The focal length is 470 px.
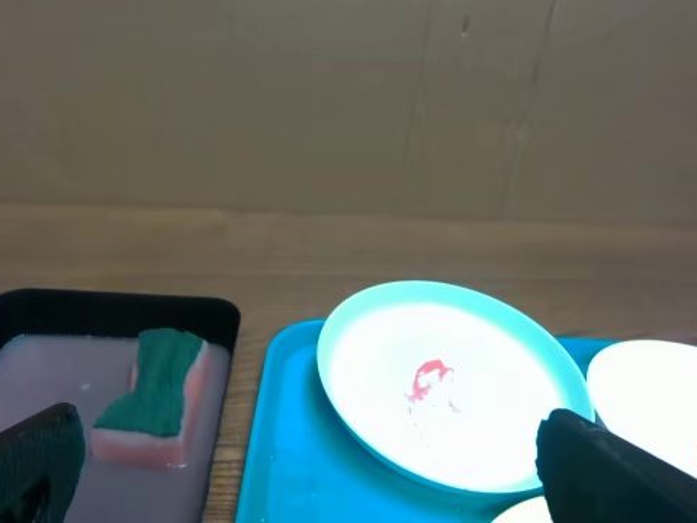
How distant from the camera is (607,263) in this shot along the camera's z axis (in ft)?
1.836

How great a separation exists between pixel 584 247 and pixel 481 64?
252mm

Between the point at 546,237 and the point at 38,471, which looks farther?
the point at 546,237

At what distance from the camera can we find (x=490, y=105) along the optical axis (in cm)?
58.2

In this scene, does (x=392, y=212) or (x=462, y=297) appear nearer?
(x=462, y=297)

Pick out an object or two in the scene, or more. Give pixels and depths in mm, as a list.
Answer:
- white plate (696, 414): 353 mm
- tray (280, 438): 294 mm
- light blue plate (447, 385): 347 mm

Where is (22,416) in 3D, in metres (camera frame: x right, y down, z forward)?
(-0.208, 0.099, 0.282)

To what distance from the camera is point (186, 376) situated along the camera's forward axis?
0.980 ft

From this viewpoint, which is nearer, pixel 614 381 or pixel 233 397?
pixel 233 397

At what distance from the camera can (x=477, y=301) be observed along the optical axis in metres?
0.410

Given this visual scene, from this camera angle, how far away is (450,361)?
1.210 feet

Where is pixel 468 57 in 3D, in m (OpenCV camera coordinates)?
(0.137, -0.235, 0.553)

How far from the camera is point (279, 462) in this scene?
278 millimetres

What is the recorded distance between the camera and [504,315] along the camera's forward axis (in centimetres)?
40.0

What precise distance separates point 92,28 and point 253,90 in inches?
7.17

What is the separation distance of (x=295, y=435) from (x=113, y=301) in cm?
17.3

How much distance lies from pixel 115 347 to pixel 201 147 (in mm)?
296

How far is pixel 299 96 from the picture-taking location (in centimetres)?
54.8
